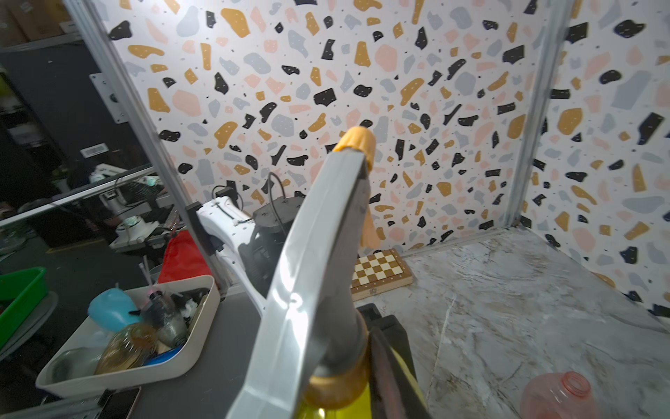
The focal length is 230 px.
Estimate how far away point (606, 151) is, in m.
0.543
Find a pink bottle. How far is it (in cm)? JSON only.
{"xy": [557, 396], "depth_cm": 34.8}
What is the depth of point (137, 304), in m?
0.717
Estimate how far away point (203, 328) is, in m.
0.623
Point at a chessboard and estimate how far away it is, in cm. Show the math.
Pixel: (382, 272)
Opposite edges: (372, 254), (384, 291)
Apparent size = sqrt((384 - 372)^2 + (291 - 254)^2) = 39 px
Real size ≈ 11.9 cm
Depth = focal length * real size / apparent size = 230 * 11.9 / 39 = 70.2 cm
